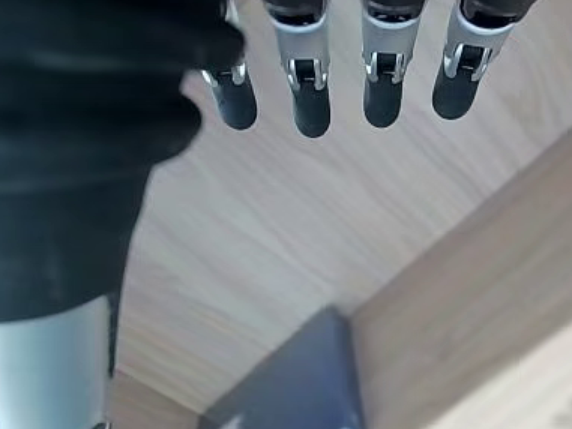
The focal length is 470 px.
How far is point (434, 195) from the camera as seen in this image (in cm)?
57.8

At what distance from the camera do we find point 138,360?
27.03 inches

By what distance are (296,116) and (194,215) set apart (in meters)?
0.42

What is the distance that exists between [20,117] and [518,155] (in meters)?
0.60

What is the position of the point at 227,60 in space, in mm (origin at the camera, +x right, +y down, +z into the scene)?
(-8, -22, 69)

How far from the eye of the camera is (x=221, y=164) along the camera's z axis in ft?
1.81

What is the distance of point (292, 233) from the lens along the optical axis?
60.7 cm

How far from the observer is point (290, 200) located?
58.0cm

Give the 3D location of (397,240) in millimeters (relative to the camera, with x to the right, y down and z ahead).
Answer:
(144, 34, 608)

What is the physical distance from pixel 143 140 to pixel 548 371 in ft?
1.34

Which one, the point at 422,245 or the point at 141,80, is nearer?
the point at 141,80

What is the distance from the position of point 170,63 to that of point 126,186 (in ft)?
0.06

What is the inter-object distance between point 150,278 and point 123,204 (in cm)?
58.8

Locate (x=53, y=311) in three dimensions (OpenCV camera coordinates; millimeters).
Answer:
(-30, 13, 62)

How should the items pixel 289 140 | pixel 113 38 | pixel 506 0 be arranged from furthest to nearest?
pixel 289 140
pixel 506 0
pixel 113 38

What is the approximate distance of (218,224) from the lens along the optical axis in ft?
1.95

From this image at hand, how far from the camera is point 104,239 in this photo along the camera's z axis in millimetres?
63

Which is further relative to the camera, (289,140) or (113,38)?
(289,140)

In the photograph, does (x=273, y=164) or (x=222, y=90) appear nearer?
(x=222, y=90)

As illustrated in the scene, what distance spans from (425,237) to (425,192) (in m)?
0.07

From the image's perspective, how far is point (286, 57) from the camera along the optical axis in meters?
0.15

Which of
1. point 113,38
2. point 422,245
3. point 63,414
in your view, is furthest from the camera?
point 422,245

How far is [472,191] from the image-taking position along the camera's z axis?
1.893ft
